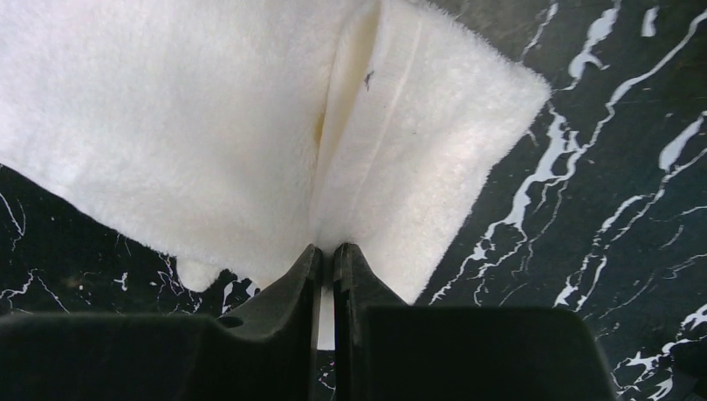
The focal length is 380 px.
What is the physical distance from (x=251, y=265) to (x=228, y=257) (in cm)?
1.4

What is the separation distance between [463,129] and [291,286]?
0.113m

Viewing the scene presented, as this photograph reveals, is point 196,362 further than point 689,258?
No

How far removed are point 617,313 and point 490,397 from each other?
10.54 inches

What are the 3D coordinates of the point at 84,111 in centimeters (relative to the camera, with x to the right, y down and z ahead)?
(-13.1, -4.3, 18.2)

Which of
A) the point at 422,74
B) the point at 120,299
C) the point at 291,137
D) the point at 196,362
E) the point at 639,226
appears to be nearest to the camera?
the point at 196,362

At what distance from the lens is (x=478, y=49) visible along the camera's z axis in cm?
15.9

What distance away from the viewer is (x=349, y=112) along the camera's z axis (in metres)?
0.164

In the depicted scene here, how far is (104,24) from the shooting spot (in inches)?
6.45

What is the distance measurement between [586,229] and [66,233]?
11.98 inches

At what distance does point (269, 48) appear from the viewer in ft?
0.545

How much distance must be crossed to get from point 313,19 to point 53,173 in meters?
0.158

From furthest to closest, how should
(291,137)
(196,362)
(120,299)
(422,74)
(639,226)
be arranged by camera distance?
(120,299) → (639,226) → (291,137) → (422,74) → (196,362)

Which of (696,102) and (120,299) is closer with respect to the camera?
(696,102)

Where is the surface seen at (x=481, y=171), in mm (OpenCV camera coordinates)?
(62, -14, 185)

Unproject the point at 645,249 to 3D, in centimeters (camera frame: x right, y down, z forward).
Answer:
(16.8, 2.8, 21.5)

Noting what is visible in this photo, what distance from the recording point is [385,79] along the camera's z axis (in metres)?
0.156

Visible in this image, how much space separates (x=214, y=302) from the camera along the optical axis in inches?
9.73

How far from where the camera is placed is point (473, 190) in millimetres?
190

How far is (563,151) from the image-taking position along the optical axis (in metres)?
0.190

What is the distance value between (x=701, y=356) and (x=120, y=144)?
38.4cm

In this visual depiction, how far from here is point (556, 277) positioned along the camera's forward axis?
227 mm

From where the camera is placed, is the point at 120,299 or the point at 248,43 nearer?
the point at 248,43
